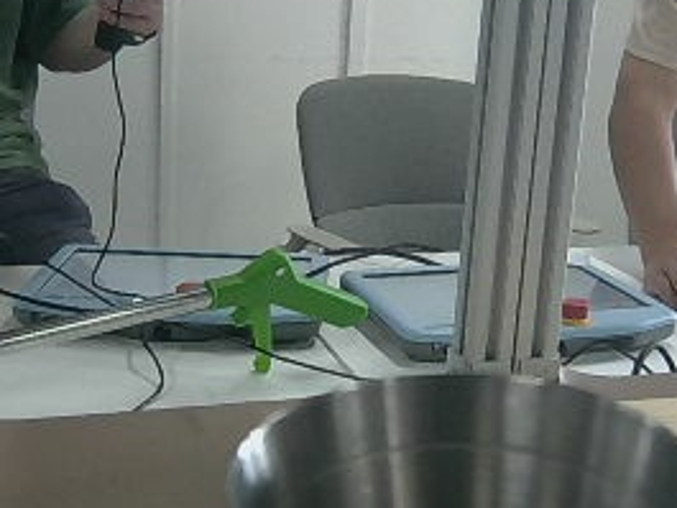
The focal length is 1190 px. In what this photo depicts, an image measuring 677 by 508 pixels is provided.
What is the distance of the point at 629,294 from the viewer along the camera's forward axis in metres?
1.243

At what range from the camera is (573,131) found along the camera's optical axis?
706mm

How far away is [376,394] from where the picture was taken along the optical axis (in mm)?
187

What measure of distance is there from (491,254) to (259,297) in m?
0.340

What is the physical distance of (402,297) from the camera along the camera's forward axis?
47.31 inches

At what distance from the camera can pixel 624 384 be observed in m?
0.772

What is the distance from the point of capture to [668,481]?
0.166 meters

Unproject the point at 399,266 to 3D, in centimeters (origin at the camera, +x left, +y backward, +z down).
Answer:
(-6.8, -130.7, 1.4)

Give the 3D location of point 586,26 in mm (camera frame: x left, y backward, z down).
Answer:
(-145, -692, -133)

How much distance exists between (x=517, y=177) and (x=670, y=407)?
164 mm

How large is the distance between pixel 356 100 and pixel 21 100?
2.370ft

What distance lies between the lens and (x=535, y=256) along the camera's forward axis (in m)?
0.719

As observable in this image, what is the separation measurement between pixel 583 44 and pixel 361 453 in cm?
55.0

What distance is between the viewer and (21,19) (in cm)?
163.2

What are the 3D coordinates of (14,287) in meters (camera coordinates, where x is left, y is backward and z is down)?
(0.340, -1.256, 0.035)

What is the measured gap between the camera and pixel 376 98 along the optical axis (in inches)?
87.04
